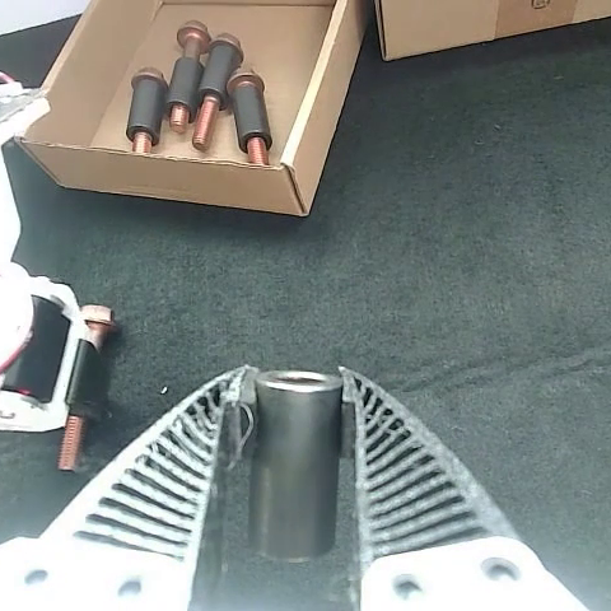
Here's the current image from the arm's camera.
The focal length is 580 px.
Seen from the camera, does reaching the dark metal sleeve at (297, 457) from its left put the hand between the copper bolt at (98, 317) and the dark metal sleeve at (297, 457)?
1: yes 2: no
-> 1
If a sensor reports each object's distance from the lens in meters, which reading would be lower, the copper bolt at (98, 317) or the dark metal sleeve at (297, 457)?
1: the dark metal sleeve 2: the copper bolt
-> 1
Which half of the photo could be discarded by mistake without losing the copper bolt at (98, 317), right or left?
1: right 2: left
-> 1
